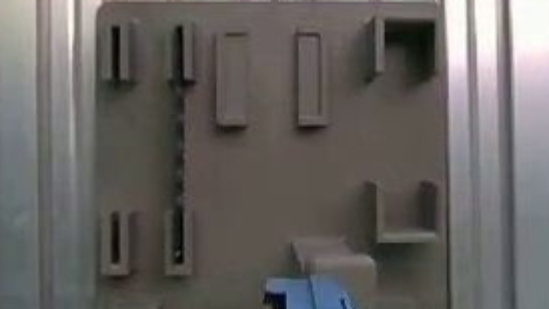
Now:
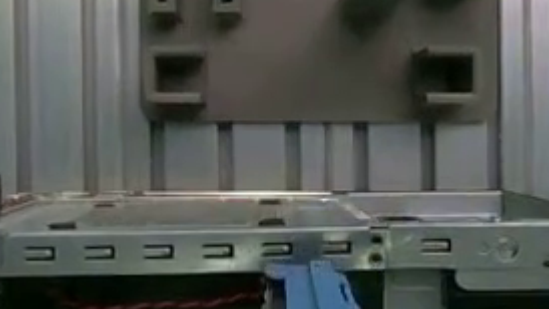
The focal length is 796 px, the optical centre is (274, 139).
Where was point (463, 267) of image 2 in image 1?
out of view
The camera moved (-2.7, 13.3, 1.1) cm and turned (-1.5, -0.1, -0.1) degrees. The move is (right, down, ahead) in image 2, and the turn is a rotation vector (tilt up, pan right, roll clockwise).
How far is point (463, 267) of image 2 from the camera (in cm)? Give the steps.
Match in image 1: out of view, so can't triangulate
Estimated depth ~ 29.8 cm
